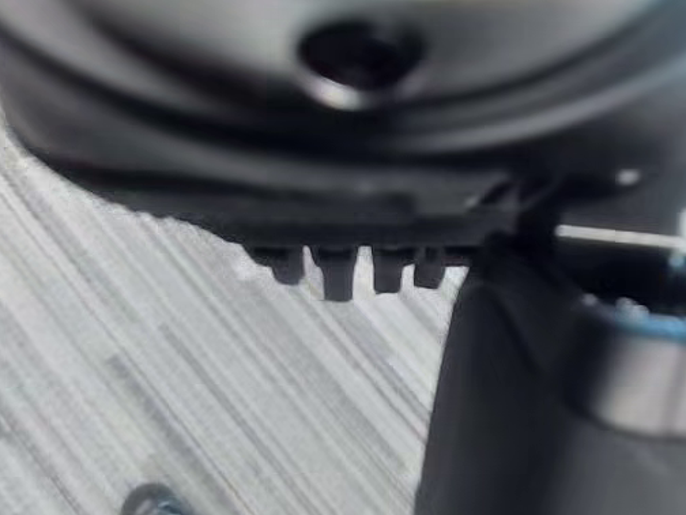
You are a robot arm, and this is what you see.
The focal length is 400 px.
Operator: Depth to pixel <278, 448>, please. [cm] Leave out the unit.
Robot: 52.7
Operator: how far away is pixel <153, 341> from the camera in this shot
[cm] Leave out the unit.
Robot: 54.6
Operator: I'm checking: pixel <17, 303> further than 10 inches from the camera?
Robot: yes
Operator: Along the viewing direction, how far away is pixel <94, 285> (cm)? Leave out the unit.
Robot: 55.6
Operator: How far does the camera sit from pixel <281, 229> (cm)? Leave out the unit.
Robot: 6.4
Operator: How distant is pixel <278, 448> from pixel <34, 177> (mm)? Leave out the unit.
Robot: 494
